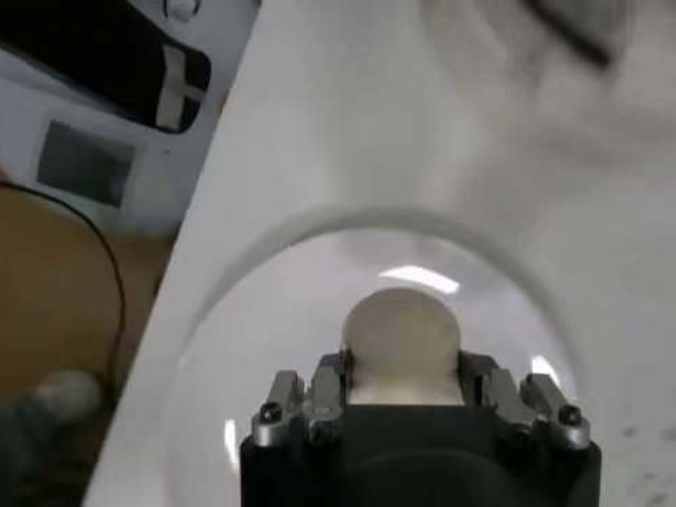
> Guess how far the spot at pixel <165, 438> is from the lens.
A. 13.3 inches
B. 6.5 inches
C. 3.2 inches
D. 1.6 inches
A
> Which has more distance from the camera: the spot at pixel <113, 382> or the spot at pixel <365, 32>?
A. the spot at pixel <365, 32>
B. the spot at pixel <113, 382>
B
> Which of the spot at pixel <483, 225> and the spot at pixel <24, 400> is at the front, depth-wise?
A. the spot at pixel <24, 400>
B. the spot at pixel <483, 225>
B
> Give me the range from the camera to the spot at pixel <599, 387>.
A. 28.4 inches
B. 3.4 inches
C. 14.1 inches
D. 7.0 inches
C
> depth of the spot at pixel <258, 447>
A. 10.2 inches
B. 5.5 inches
B
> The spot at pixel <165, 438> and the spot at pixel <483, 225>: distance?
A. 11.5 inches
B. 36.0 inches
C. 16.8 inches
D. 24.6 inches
A
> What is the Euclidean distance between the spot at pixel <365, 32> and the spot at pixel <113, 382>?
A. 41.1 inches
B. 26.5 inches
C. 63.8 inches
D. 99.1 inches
A
